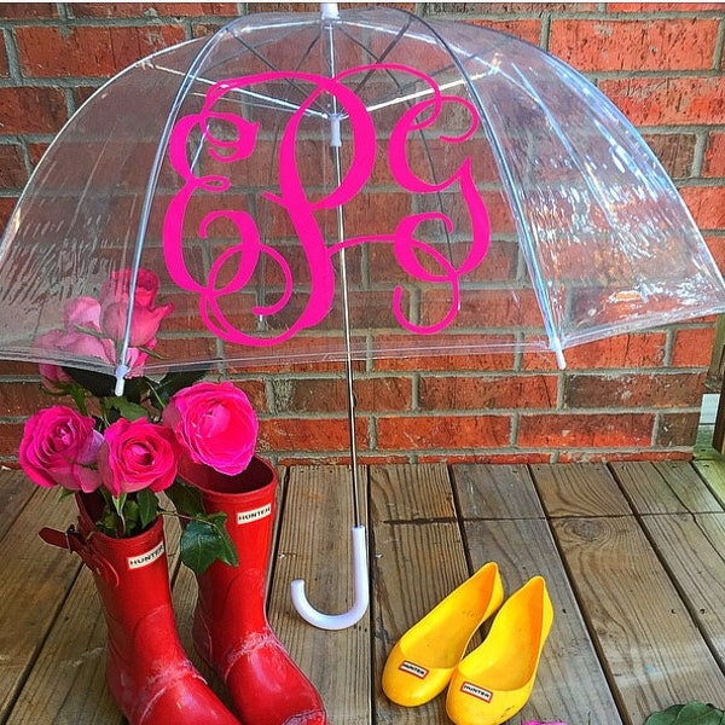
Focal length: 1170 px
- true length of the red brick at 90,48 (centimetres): 20
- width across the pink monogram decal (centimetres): 29
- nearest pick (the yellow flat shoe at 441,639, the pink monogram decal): pink monogram decal
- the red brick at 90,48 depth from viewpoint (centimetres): 141
